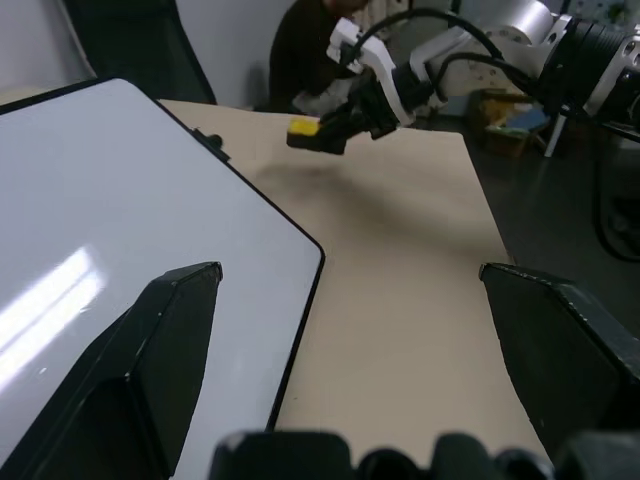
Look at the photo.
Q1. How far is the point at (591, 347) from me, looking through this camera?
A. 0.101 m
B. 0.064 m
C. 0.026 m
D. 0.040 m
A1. B

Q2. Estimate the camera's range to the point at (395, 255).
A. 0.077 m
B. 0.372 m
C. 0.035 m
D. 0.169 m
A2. B

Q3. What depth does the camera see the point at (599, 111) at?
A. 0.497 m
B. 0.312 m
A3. B

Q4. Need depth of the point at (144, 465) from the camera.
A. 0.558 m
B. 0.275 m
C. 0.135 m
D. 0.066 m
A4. D

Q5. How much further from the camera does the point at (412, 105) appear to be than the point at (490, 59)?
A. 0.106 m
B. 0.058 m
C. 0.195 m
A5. B

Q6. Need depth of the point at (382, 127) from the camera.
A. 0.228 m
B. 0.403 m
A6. B

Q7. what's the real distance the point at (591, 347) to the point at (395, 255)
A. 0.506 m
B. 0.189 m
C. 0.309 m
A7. C

